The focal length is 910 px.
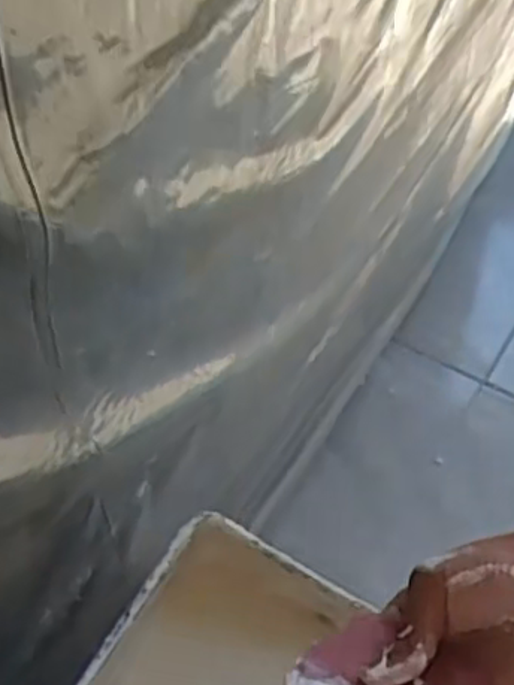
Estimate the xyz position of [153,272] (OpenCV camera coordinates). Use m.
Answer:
(-0.071, -0.047, 0.626)

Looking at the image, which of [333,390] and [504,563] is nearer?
[504,563]

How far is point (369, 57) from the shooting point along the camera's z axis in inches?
34.20

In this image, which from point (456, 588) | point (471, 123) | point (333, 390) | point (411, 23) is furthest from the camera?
point (471, 123)

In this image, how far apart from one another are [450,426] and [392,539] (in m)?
0.212

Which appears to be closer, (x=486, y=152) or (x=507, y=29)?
(x=507, y=29)

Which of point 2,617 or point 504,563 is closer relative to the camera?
point 504,563

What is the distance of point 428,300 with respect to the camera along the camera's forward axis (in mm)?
1417

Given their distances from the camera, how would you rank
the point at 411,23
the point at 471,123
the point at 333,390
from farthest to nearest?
1. the point at 471,123
2. the point at 333,390
3. the point at 411,23

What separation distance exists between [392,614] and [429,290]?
99.7 cm

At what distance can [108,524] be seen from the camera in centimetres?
74.2

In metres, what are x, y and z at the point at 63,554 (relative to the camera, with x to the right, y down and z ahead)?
(-0.147, 0.162, 0.689)

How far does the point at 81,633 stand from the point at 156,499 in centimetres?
12.9

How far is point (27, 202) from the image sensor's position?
467 millimetres

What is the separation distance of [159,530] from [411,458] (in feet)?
1.941

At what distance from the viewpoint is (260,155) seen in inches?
28.08

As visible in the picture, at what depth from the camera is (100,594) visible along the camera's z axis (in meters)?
0.774

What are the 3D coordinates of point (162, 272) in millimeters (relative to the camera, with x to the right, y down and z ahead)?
(-65, -48, 636)

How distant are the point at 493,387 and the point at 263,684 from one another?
816 millimetres

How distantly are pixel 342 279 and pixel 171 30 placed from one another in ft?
1.956

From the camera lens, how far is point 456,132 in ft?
4.211

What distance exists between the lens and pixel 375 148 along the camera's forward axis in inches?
41.22

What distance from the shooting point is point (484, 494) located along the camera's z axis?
1290 millimetres
